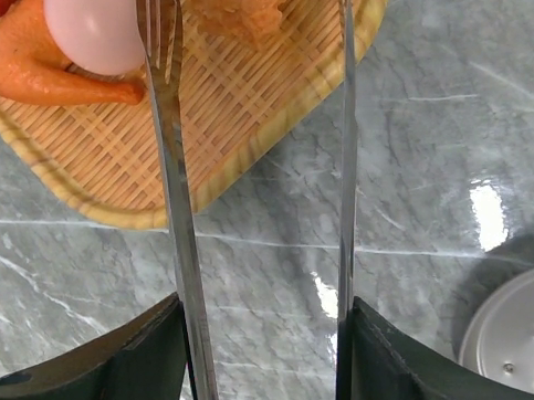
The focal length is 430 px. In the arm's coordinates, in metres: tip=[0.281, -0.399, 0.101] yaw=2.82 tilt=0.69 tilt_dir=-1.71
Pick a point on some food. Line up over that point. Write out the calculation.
Food: pixel (27, 66)
Going straight down, the gripper lands at: (298, 254)
Error right in the image ≈ -0.120 m
Error up in the image ≈ 0.090 m
Image right, in the arm's axes = (cos(yaw), sin(yaw)) = (cos(2.82), sin(2.82)) = (-0.949, 0.316)
Image up, in the arm's axes = (-sin(yaw), cos(yaw)) = (-0.316, -0.949)
Move = error right * image right + error up * image up = -0.120 * (-0.949, 0.316) + 0.090 * (-0.316, -0.949) = (0.085, -0.123) m
New position = tip + move = (0.281, -0.399) + (0.085, -0.123) = (0.366, -0.522) m
Length of the move = sqrt(0.085^2 + (-0.123)^2) = 0.150 m
Lined up to begin with (within 0.02 m)? 0.150 >= 0.02, so no
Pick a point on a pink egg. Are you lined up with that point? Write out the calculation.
Pink egg: pixel (91, 18)
Going straight down, the gripper lands at: (298, 254)
Error right in the image ≈ -0.080 m
Error up in the image ≈ 0.105 m
Image right, in the arm's axes = (cos(yaw), sin(yaw)) = (cos(2.82), sin(2.82)) = (-0.949, 0.316)
Image up, in the arm's axes = (-sin(yaw), cos(yaw)) = (-0.316, -0.949)
Move = error right * image right + error up * image up = -0.080 * (-0.949, 0.316) + 0.105 * (-0.316, -0.949) = (0.043, -0.125) m
New position = tip + move = (0.281, -0.399) + (0.043, -0.125) = (0.324, -0.524) m
Length of the move = sqrt(0.043^2 + (-0.125)^2) = 0.132 m
Lined up (within 0.02 m)? 0.132 >= 0.02, so no
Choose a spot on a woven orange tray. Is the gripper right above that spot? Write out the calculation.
Woven orange tray: pixel (243, 95)
Going straight down, the gripper lands at: (298, 254)
Error right in the image ≈ -0.025 m
Error up in the image ≈ 0.078 m
Image right, in the arm's axes = (cos(yaw), sin(yaw)) = (cos(2.82), sin(2.82)) = (-0.949, 0.316)
Image up, in the arm's axes = (-sin(yaw), cos(yaw)) = (-0.316, -0.949)
Move = error right * image right + error up * image up = -0.025 * (-0.949, 0.316) + 0.078 * (-0.316, -0.949) = (-0.001, -0.082) m
New position = tip + move = (0.281, -0.399) + (-0.001, -0.082) = (0.280, -0.481) m
Length of the move = sqrt((-0.001)^2 + (-0.082)^2) = 0.082 m
Lined up (within 0.02 m)? 0.082 >= 0.02, so no
